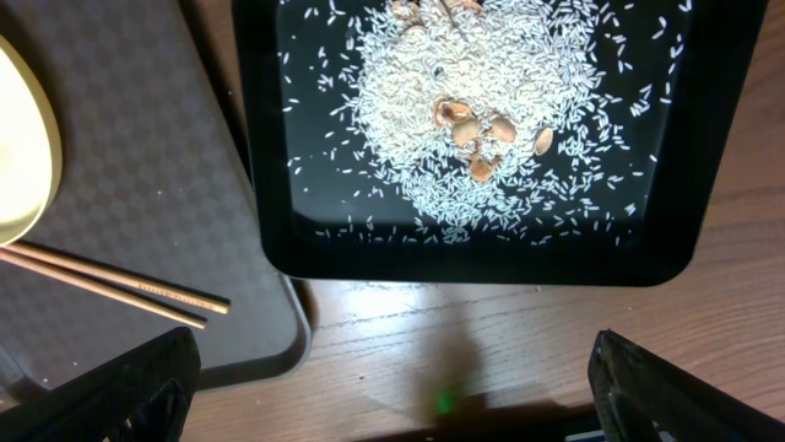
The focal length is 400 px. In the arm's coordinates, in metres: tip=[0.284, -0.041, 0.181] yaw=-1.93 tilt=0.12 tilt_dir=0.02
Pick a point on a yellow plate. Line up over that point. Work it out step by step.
Yellow plate: at (31, 151)
Where the gripper would land: (402, 182)
Offset right in the image ≈ -0.269 m
Offset up in the image ≈ 0.019 m
Image right, in the arm's axes = (cos(yaw), sin(yaw)) = (cos(-1.93), sin(-1.93)) = (-0.352, -0.936)
Image up, in the arm's axes = (-sin(yaw), cos(yaw)) = (0.936, -0.352)
Move = offset right × image right + offset up × image up = -0.269 × (-0.352, -0.936) + 0.019 × (0.936, -0.352) = (0.112, 0.245) m
Target = tip + move = (0.284, -0.041) + (0.112, 0.245) = (0.396, 0.204) m
Distance to move = √(0.112² + 0.245²) = 0.269 m
Lined up to begin with (within 0.02 m)? 0.269 ≥ 0.02, so no
